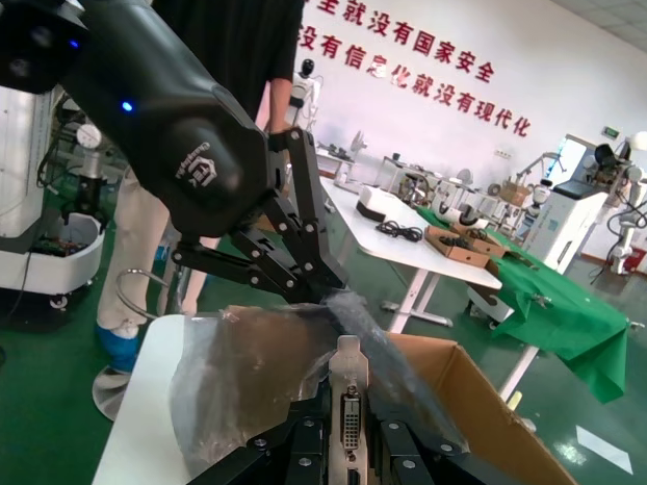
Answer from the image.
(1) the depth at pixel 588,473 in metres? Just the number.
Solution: 1.89
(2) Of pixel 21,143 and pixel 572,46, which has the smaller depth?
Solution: pixel 21,143
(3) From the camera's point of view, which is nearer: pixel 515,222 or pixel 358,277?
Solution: pixel 358,277
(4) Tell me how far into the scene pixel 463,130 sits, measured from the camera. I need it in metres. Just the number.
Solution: 6.21
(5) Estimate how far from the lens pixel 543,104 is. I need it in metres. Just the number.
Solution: 6.22
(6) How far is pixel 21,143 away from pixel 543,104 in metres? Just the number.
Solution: 6.79
